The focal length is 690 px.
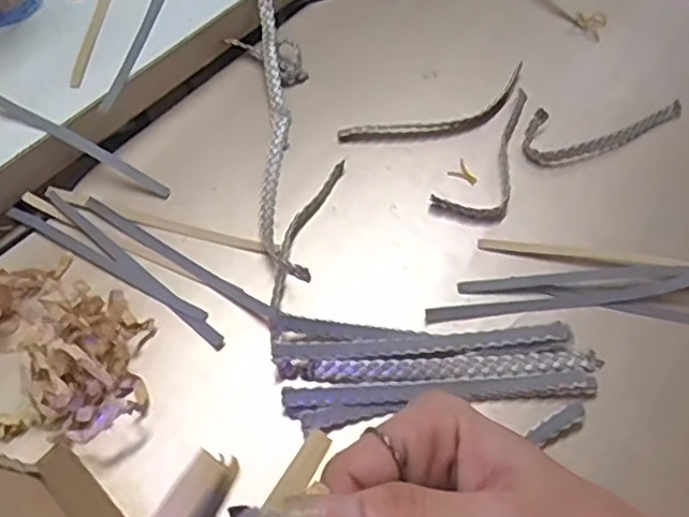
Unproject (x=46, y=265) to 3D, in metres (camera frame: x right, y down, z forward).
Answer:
(-0.219, 0.005, 0.496)

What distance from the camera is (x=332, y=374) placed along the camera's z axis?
17.74 inches

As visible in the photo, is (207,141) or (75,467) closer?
(75,467)

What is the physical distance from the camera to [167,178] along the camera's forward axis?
0.538m

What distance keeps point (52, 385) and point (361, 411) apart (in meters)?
0.191

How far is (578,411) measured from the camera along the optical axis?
0.439 meters

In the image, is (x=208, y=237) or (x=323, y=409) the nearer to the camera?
(x=323, y=409)

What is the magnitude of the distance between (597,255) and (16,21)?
0.530 m

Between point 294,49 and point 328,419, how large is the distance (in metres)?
0.329

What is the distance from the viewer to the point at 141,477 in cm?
42.0

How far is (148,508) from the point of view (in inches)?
16.12

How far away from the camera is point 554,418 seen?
43.4cm

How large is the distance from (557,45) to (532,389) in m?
0.355

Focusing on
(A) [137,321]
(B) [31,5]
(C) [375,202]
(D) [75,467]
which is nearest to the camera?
(D) [75,467]

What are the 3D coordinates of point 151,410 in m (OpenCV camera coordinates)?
(-0.125, 0.098, 0.442)

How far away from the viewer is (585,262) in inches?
19.71

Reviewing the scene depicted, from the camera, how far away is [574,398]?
1.463ft

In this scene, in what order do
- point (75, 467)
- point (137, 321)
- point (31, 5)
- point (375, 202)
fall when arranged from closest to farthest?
point (75, 467) → point (137, 321) → point (375, 202) → point (31, 5)

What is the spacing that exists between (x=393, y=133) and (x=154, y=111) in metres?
0.202

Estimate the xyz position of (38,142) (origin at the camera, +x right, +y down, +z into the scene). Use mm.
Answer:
(-237, -90, 518)

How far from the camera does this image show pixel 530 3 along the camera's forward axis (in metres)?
0.667

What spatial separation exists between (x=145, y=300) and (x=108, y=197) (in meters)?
0.097

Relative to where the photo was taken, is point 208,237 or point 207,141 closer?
point 208,237
